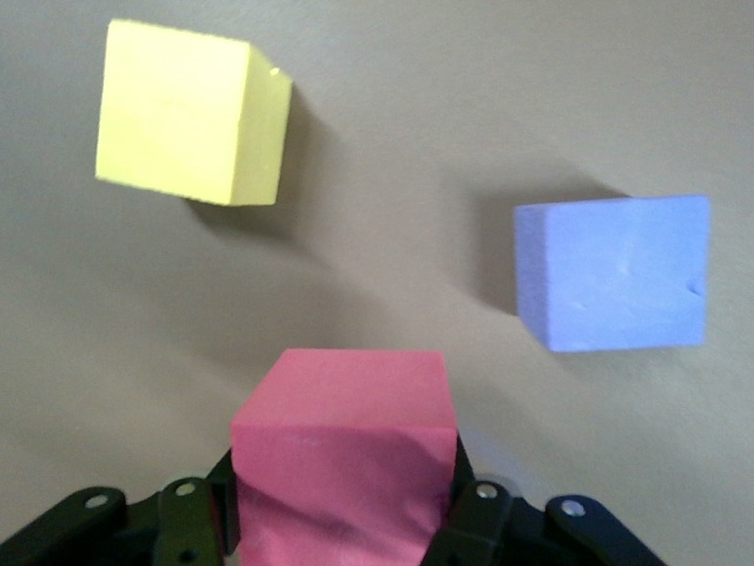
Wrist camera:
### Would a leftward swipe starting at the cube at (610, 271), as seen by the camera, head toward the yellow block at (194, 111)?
yes

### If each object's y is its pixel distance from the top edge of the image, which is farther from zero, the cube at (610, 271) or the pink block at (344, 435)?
the pink block

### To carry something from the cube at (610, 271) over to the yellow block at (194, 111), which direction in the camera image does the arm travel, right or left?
left

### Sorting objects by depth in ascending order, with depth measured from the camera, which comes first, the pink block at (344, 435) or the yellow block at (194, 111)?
the pink block

